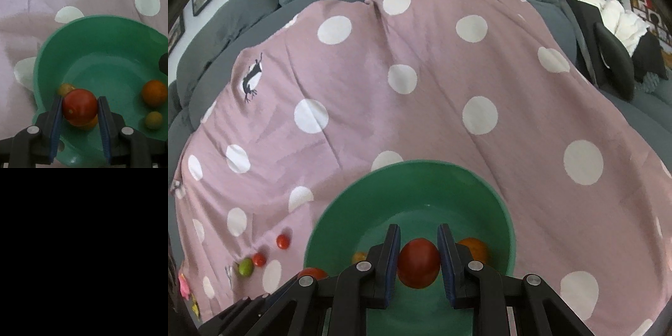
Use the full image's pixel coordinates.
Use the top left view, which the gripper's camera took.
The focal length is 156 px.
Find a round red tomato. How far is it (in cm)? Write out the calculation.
Position in the image: (80, 106)
Edges: (79, 88), (79, 126)
Size in pixels = 126 - 88 = 38 px
Actual size ≈ 2.9 cm
Depth = focal length · actual size / size in pixels = 156 · 2.9 / 38 = 11.9 cm
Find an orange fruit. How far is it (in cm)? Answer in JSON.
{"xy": [154, 93], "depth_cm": 19.9}
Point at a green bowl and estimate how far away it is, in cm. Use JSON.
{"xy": [107, 37], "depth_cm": 24.4}
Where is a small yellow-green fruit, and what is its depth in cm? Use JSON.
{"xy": [153, 120], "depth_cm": 18.7}
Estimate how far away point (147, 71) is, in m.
0.245
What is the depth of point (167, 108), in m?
0.197
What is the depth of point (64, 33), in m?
0.199
